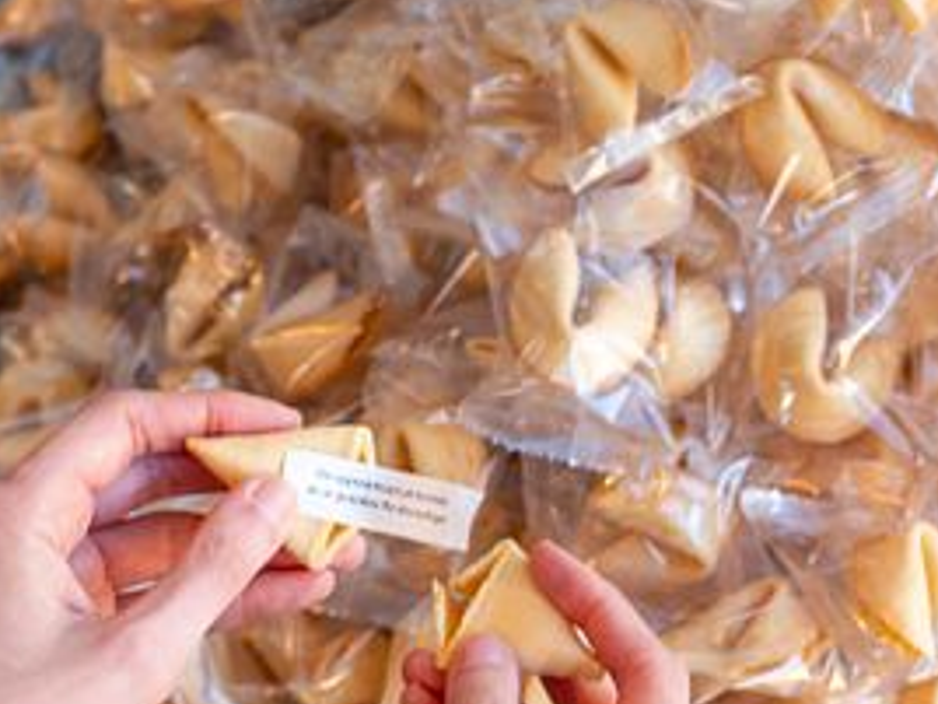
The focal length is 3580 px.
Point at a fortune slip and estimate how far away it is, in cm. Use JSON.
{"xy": [383, 499], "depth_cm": 102.6}
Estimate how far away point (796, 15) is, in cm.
108.9
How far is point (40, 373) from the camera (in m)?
1.213
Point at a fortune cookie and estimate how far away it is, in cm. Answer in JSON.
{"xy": [820, 131], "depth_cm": 107.2}
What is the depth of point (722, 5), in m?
1.099
